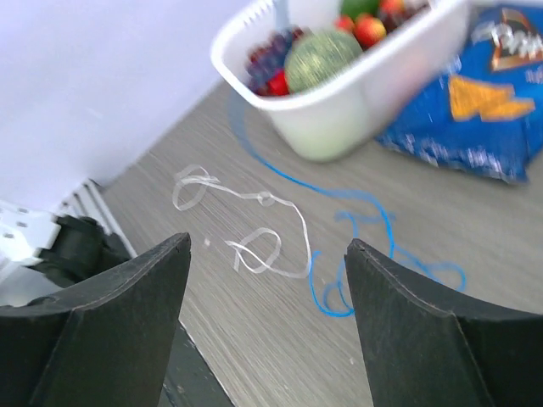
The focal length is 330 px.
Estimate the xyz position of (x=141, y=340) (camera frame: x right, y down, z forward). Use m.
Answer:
(-0.038, 0.040, 0.096)

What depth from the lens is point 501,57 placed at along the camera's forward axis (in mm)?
435

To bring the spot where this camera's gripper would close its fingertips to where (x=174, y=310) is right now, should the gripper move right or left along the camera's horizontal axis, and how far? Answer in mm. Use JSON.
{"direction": "left", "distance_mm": 35}

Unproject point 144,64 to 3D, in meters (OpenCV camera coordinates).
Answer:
(-0.271, -0.294, 0.698)

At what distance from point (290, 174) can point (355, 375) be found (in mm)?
291

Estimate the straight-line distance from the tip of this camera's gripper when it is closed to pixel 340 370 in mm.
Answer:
266

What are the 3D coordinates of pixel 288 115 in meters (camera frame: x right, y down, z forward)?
(0.019, -0.107, 0.407)

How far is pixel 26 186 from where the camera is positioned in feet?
2.231

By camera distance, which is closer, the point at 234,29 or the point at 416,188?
the point at 416,188

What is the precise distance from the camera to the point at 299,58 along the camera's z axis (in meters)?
0.470

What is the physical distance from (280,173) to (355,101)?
0.559 ft

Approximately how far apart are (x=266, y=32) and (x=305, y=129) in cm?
23.9

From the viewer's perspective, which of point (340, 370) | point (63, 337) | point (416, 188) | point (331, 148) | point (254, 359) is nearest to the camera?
point (63, 337)

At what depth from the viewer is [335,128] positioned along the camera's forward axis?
0.431 m

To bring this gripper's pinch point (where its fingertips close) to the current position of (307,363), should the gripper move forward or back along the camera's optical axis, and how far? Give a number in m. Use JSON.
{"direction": "forward", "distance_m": 0.216}

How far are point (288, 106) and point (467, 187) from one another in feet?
0.773

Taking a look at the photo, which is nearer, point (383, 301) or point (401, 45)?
point (383, 301)

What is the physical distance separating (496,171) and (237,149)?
0.397 meters

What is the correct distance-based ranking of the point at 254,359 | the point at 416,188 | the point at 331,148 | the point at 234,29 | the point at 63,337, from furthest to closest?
the point at 234,29, the point at 331,148, the point at 416,188, the point at 254,359, the point at 63,337

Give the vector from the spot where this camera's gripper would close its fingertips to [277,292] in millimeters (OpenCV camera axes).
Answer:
(8, 96, 275)

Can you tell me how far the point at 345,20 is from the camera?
551 mm

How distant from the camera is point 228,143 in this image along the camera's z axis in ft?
2.030

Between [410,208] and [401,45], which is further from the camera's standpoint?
[410,208]

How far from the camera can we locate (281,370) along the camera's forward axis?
0.373 metres

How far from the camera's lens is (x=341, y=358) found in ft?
1.163

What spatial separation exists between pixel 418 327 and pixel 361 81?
1.176 feet

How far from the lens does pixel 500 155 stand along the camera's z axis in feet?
1.201
